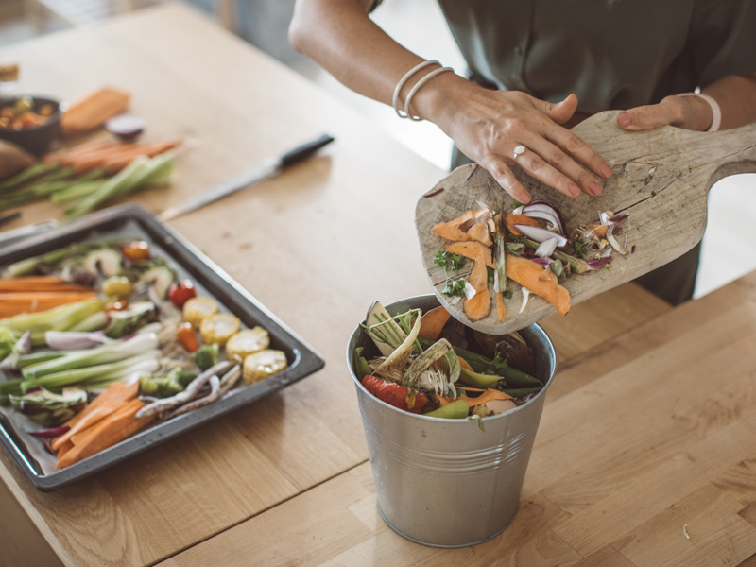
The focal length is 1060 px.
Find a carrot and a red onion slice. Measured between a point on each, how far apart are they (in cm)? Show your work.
Carrot: pixel (105, 434), depth ~ 93.8 cm
Red onion slice: pixel (74, 340), depth ~ 106.0 cm
Difference in the image plane ~ 9.9 cm
Depth difference = 106.0 - 93.8 = 12.2 cm
Total distance = sqrt(difference in the image plane**2 + depth difference**2) = sqrt(9.9**2 + 12.2**2) = 15.7 cm
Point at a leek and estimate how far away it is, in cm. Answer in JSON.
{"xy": [96, 373], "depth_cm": 101.8}
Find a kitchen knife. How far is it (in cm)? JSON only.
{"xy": [247, 178], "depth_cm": 133.2}
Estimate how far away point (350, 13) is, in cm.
104.9
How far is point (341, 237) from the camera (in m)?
1.232
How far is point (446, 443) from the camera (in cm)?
78.1
